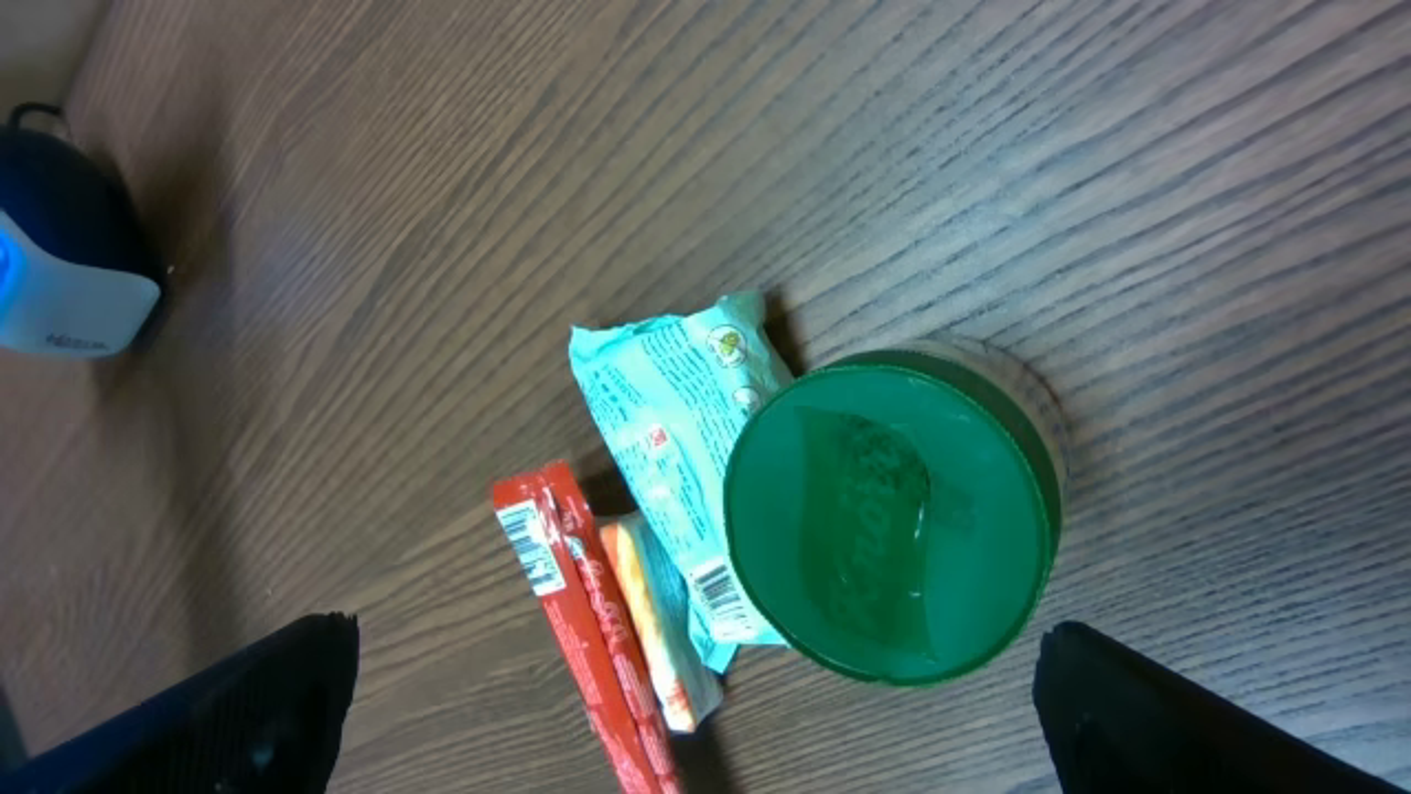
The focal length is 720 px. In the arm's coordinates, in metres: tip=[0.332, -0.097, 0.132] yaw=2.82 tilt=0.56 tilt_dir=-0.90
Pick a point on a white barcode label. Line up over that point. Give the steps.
White barcode label: at (521, 519)
Where the gripper would land: (830, 534)
Error right in the picture ≈ -0.124 m
Error up in the picture ≈ -0.029 m, after correcting for the viewing angle (in raw pixels, the point is above the landing spot)
Picture right, in the arm's axes = (cos(yaw), sin(yaw)) = (cos(2.82), sin(2.82)) = (-0.949, 0.316)
Picture up, in the arm's axes = (-sin(yaw), cos(yaw)) = (-0.316, -0.949)
Move = error right · picture right + error up · picture up = -0.124 · (-0.949, 0.316) + (-0.029) · (-0.316, -0.949) = (0.127, -0.012) m
Target = tip + move = (0.332, -0.097) + (0.127, -0.012) = (0.459, -0.109) m
Length of the move = √(0.127² + (-0.012)²) = 0.128 m
Lined up to begin with (within 0.02 m)? 0.128 ≥ 0.02, so no
